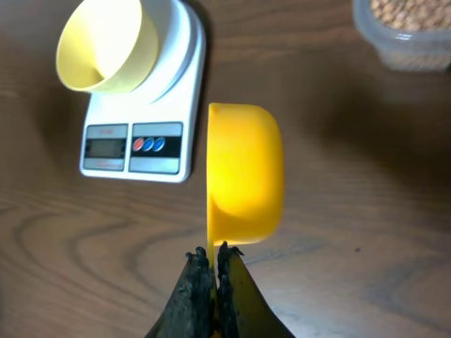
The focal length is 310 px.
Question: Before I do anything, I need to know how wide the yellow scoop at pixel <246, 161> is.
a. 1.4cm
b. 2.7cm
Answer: b

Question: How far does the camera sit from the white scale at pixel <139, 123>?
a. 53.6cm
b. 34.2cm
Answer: b

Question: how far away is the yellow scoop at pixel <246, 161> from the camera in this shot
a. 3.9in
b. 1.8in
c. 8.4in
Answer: a

